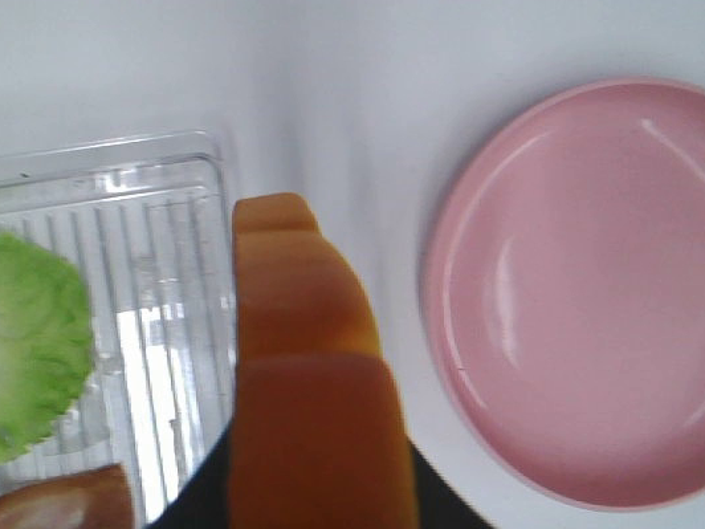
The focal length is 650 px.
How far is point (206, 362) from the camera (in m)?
0.323
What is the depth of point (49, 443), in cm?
31.6
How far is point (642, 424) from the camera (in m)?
0.346
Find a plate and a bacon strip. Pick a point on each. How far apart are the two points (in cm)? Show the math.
Plate: at (581, 280), depth ≈ 34.0 cm
Bacon strip: at (68, 521), depth ≈ 31.4 cm
Difference in the image plane ≈ 28.0 cm
Depth difference = 34.0 - 31.4 = 2.6 cm
Total distance = sqrt(difference in the image plane^2 + depth difference^2) = sqrt(28.0^2 + 2.6^2) = 28.1 cm
